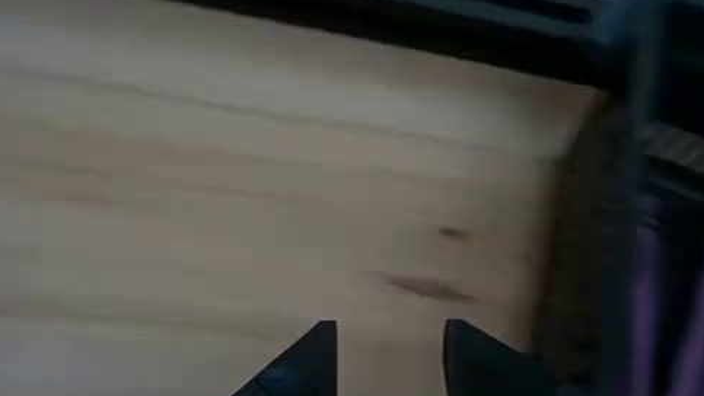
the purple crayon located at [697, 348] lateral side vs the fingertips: right
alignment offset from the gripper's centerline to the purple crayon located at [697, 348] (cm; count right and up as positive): 10.1, -2.6
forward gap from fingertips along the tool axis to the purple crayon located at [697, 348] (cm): 3.6
